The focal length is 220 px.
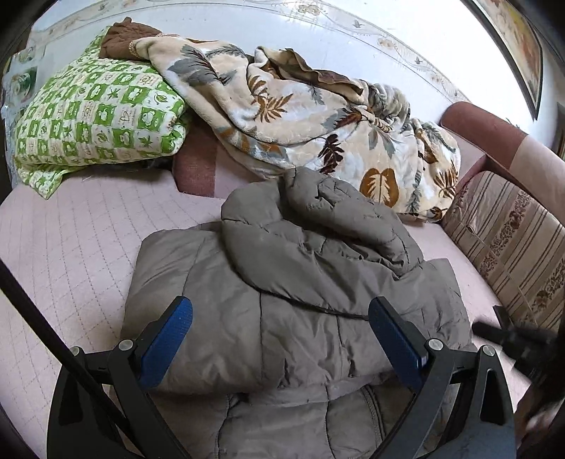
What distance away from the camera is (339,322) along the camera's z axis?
7.29 inches

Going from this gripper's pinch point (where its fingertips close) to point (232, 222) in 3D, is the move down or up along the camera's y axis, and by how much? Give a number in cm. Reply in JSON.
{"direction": "up", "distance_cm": 4.9}

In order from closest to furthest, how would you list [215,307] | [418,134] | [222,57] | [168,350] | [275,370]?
[168,350], [275,370], [215,307], [222,57], [418,134]

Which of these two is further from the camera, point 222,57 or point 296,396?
point 222,57

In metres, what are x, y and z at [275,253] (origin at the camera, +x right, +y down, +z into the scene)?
(-0.006, 0.017, 0.207)

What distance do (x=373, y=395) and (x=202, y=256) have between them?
239mm

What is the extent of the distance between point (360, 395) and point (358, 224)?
0.189m

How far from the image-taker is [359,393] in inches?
6.81

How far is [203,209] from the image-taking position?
0.397 metres

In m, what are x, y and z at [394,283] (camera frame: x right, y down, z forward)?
(0.132, 0.056, 0.226)

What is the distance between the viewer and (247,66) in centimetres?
38.4

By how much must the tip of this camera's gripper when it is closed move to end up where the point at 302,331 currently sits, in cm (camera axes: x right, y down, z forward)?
(1.8, 4.5, 3.9)

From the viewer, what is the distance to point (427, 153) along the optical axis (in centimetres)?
59.3

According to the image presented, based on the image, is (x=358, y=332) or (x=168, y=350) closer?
(x=168, y=350)

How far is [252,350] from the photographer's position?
0.480 ft

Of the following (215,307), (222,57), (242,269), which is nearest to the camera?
(215,307)

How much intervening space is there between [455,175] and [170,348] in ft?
2.764

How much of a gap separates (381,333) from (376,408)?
159mm

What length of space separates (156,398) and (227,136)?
1.267 ft

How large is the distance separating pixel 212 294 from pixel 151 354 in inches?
4.61

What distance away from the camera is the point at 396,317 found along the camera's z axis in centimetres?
8.6

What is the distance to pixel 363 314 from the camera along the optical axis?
188 mm

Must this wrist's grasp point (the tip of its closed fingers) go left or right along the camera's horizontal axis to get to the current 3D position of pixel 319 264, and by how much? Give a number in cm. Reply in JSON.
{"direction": "right", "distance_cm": 3.7}

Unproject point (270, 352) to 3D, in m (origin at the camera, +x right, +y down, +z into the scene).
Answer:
(-0.008, 0.088, 0.149)

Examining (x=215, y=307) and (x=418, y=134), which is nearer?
(x=215, y=307)

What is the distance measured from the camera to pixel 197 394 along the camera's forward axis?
135mm

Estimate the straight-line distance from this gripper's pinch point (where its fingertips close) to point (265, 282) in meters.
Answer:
0.060
